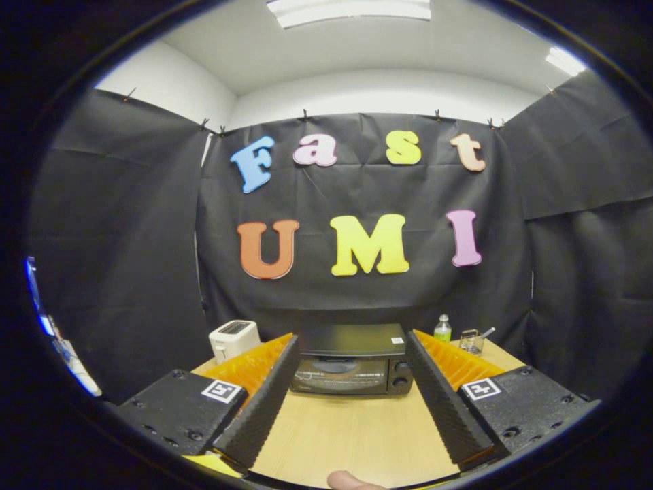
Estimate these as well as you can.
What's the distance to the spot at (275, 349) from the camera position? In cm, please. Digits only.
12.1
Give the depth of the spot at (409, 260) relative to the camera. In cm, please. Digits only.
92.3
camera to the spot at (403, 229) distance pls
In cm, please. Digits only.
97.1
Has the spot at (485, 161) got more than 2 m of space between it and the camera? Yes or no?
No.
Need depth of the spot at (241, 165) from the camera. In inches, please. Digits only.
44.8
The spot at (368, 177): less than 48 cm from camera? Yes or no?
No.
